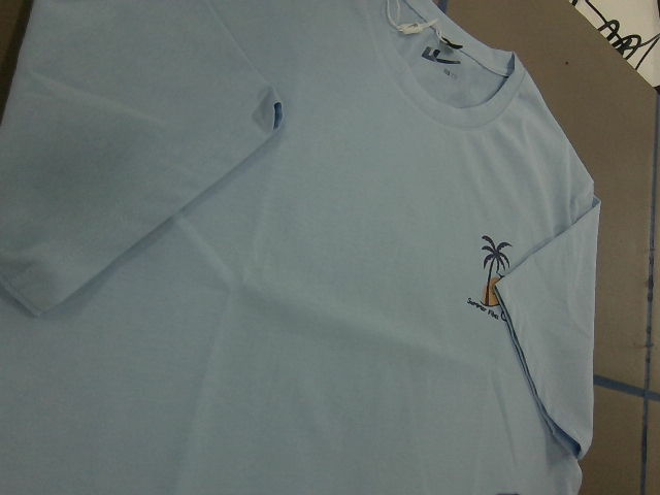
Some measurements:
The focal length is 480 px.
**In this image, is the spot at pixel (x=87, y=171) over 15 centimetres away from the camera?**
Yes

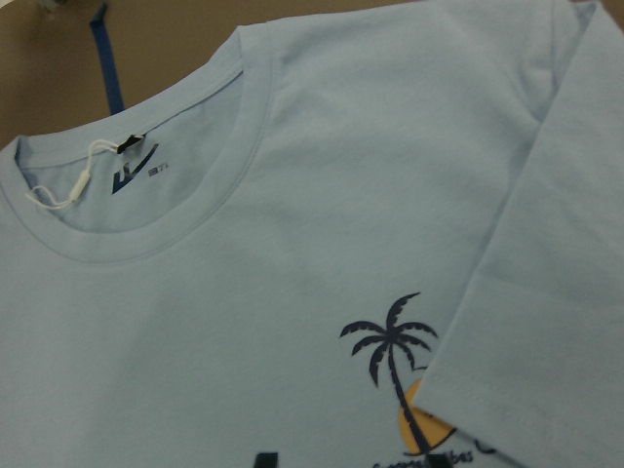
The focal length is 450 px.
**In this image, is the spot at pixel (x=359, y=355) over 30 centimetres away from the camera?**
No

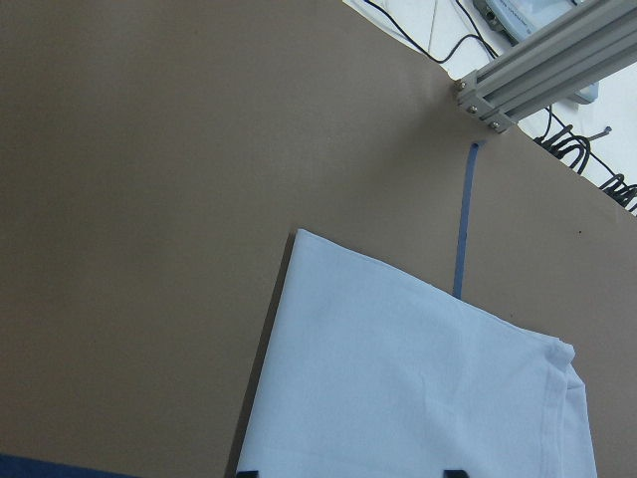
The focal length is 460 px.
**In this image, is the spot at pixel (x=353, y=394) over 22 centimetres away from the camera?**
Yes

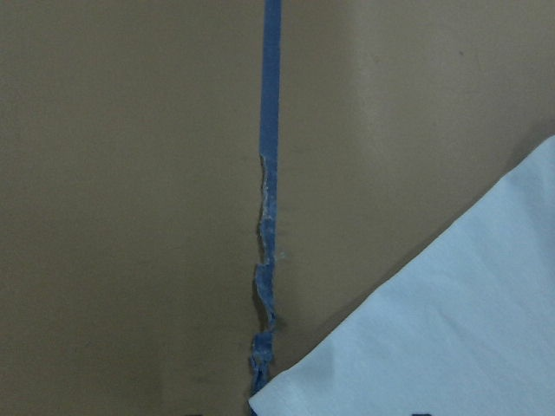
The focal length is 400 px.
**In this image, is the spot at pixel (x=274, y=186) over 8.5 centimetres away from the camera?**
Yes

